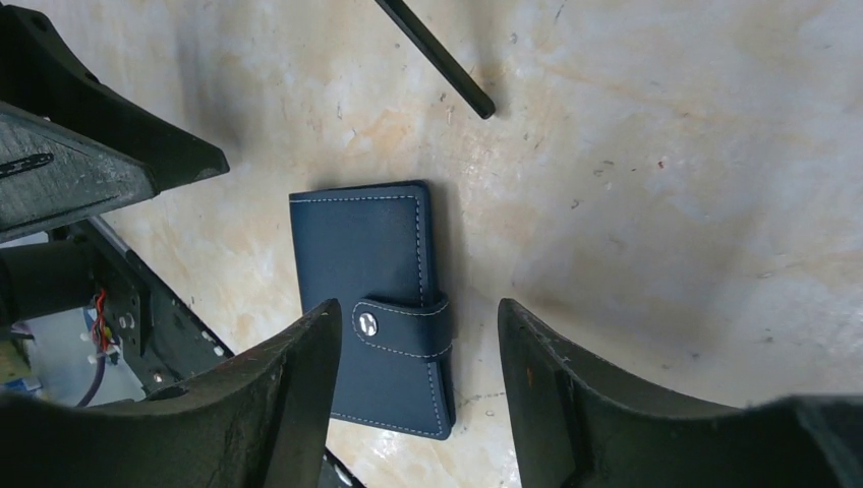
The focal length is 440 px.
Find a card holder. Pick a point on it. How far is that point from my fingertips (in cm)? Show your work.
Where the fingertips would meet: at (420, 307), depth ≈ 14.9 cm
Card holder: at (360, 226), depth ≈ 17.3 cm
Forward = object depth - fingertip depth = 17.3 - 14.9 = 2.4 cm
Right of the fingertips ≈ -2.4 cm
Down from the fingertips ≈ -2.9 cm
Distance = √(forward² + right² + down²) = √(2.4² + (-2.4)² + (-2.9)²) = 4.5 cm
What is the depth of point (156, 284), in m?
0.34
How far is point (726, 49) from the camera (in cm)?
10.7
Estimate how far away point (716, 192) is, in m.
0.11
